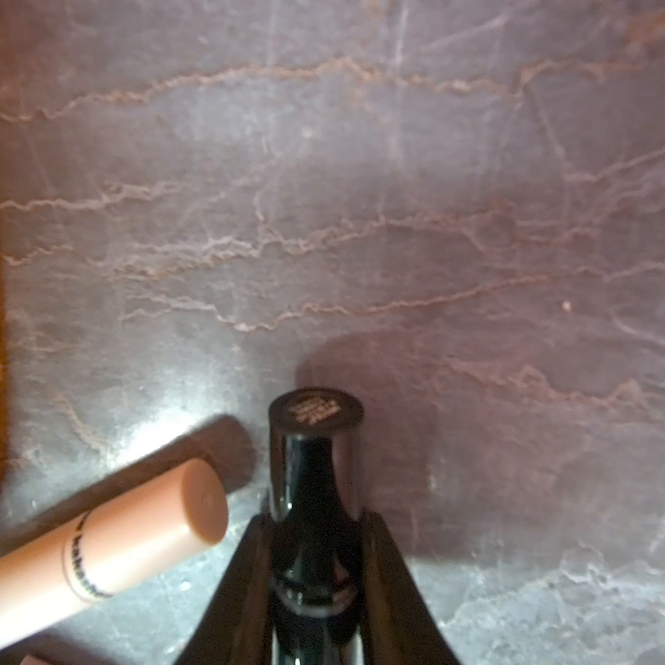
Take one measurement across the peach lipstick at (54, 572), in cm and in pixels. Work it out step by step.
Actual span ~ 1.8 cm
Edges: (38, 538), (75, 613)
Span in pixels = sqrt((75 - 38)**2 + (613 - 538)**2) = 84 px
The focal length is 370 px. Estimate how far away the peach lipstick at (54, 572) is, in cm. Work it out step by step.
Distance = focal length * actual span / span in pixels = 370 * 1.8 / 84 = 7.9 cm
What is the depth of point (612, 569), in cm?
9.8
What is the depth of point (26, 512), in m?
0.099
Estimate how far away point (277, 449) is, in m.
0.074
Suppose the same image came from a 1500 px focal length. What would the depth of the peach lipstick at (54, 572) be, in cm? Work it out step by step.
Distance = focal length * actual span / span in pixels = 1500 * 1.8 / 84 = 32.1 cm
